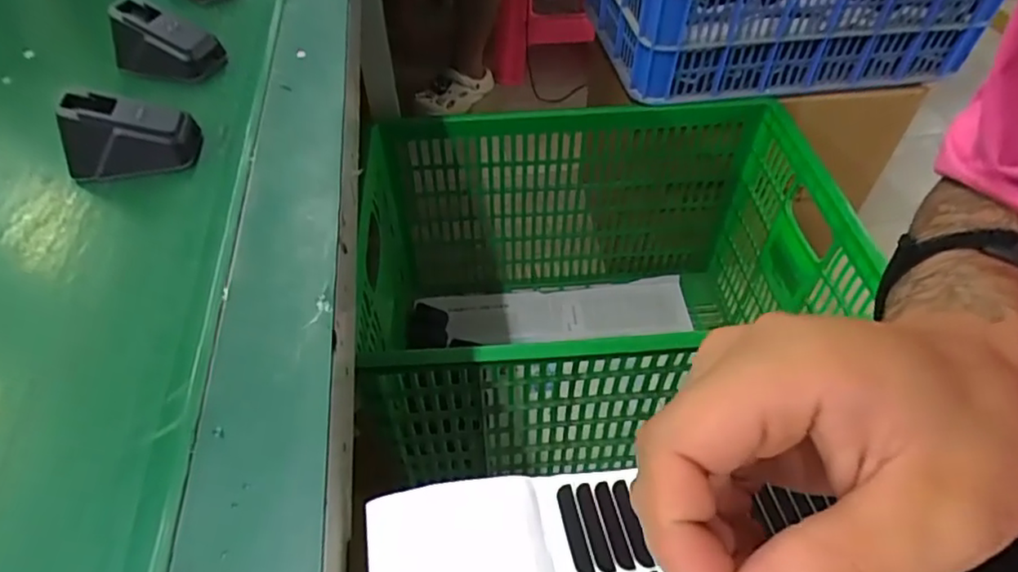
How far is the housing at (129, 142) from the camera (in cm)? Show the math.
Edge pixels: (61, 141), (201, 130)
Real size ≈ 8.2 cm
Size in the image = √((201 - 61)² + (141 - 130)²) = 140 px
Focal length ≈ 610 px
Depth = focal length × real size / size in the image = 610 × 8.2 / 140 = 35.7 cm
